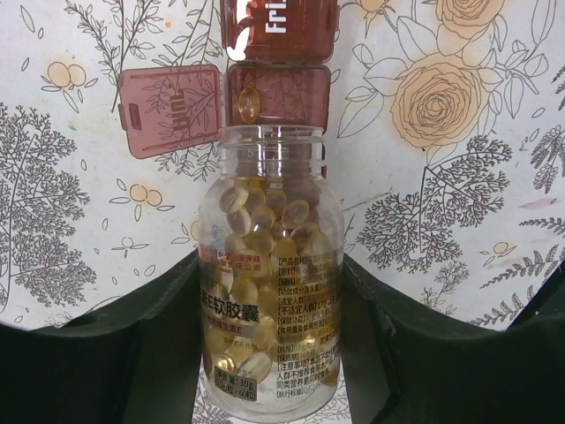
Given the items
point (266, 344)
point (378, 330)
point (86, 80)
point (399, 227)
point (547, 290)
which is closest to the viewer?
point (378, 330)

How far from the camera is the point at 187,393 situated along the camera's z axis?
108mm

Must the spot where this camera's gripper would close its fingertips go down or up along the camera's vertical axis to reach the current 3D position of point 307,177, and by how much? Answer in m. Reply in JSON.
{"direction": "up", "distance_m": 0.030}

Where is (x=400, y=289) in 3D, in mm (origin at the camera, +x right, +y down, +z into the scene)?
(72, 43, 200)

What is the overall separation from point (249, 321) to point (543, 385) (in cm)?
7.7

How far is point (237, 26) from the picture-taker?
11.8cm

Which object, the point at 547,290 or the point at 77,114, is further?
the point at 547,290

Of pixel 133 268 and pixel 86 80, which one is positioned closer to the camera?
pixel 86 80

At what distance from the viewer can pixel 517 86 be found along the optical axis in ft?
0.483

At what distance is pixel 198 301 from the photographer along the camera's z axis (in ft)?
0.388

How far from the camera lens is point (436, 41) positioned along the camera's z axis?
140mm

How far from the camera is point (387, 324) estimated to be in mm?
74

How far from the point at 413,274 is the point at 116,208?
0.165 m

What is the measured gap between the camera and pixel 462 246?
18.6 cm

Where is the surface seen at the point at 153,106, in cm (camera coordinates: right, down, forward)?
(-3.9, -3.5, 11.1)

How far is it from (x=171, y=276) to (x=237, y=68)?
0.077 meters

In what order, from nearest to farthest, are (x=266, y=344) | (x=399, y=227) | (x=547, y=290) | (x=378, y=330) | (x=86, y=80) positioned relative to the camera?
(x=378, y=330)
(x=266, y=344)
(x=86, y=80)
(x=399, y=227)
(x=547, y=290)

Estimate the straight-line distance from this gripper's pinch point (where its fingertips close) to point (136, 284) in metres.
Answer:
0.098

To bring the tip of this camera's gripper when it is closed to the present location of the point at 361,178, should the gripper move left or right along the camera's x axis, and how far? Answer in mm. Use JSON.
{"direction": "right", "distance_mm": 43}

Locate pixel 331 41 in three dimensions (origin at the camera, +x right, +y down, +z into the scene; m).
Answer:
(0.020, -0.061, 0.121)

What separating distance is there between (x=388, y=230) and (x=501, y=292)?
0.084 metres

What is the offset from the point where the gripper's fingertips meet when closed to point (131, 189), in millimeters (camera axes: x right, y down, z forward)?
(-70, -31, 23)

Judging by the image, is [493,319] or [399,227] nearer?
[399,227]

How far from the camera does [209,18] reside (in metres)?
0.137

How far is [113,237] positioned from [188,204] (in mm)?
48

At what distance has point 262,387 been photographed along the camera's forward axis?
0.344ft

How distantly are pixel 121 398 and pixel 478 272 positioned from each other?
19.3 centimetres
